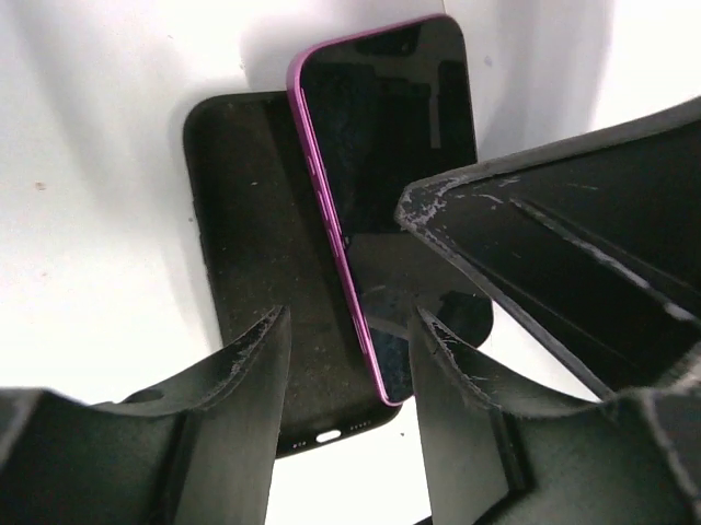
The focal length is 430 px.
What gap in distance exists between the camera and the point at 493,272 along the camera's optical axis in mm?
112

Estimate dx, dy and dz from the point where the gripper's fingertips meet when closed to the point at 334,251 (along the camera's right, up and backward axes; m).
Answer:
(-0.004, 0.022, -0.020)

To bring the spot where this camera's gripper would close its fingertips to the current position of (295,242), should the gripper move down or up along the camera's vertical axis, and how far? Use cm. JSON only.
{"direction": "up", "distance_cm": 2.5}

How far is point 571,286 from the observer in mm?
100

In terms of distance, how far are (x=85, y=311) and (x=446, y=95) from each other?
152 millimetres

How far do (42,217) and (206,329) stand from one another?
2.61 inches

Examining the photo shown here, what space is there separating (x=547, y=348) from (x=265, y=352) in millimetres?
68

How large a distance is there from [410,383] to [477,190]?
0.11 m

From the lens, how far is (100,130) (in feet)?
0.45

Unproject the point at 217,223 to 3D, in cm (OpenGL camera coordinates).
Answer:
(-4.7, 1.4, -15.3)

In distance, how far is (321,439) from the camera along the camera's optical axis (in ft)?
0.65

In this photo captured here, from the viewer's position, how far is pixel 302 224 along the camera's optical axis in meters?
0.16

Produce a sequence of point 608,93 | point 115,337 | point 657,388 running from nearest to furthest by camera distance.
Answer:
point 657,388 < point 115,337 < point 608,93

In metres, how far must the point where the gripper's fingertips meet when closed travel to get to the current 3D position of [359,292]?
0.03

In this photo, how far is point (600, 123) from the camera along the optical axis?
0.20 meters

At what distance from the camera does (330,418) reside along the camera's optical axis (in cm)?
19.6

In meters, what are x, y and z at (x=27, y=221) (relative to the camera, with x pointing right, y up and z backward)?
(-0.103, 0.013, -0.138)

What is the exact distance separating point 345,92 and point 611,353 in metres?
0.11

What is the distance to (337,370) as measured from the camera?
18.9 centimetres

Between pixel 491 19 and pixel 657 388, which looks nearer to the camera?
pixel 657 388

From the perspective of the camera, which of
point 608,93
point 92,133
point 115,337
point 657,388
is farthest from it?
point 608,93

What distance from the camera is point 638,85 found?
0.20 metres

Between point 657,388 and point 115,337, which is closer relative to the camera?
point 657,388

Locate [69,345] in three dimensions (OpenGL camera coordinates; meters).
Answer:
(-0.100, -0.030, -0.154)

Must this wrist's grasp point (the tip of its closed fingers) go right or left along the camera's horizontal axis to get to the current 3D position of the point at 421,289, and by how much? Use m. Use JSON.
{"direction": "right", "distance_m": 0.033}

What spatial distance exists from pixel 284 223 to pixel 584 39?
15.0 cm
